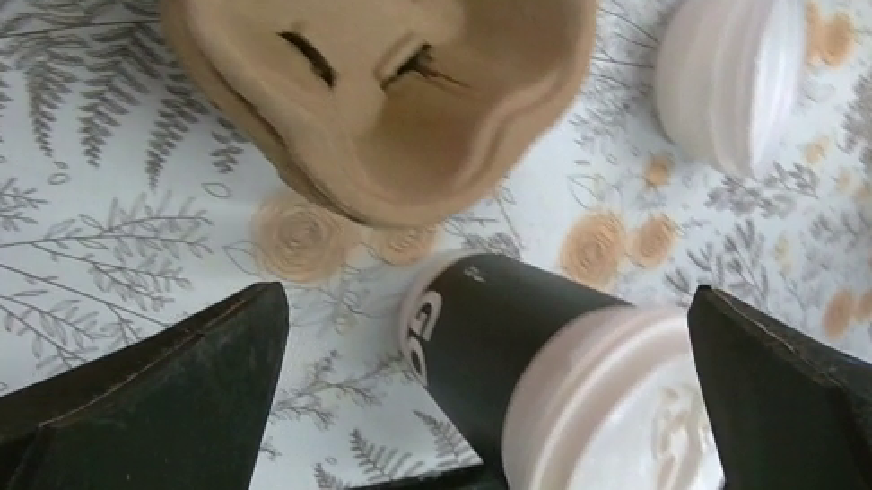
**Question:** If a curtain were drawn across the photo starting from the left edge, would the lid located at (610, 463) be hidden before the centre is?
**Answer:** No

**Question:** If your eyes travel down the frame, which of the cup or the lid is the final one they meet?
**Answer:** The lid

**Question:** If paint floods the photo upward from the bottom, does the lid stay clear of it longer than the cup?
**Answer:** No

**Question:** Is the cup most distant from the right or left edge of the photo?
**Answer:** Left

